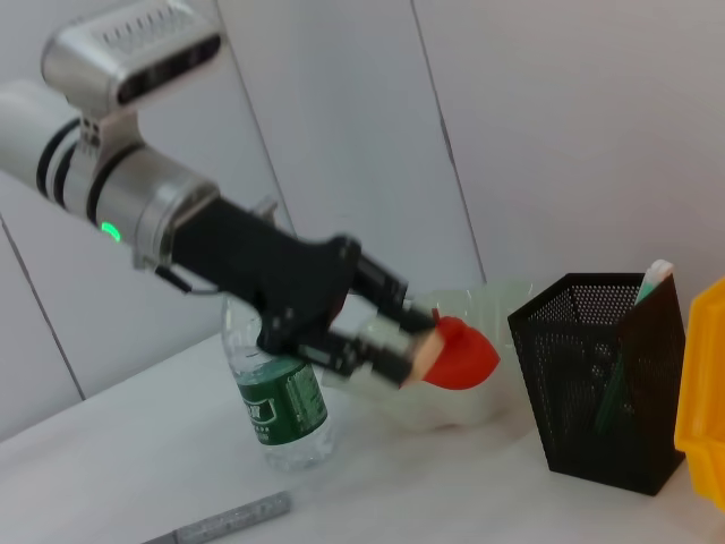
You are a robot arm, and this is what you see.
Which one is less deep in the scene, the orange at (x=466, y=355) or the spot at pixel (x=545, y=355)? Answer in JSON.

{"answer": "spot at pixel (x=545, y=355)"}

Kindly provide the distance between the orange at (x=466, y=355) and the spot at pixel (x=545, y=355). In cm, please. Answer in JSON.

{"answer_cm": 13.3}

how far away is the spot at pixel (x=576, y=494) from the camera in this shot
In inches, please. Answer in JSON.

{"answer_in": 16.4}

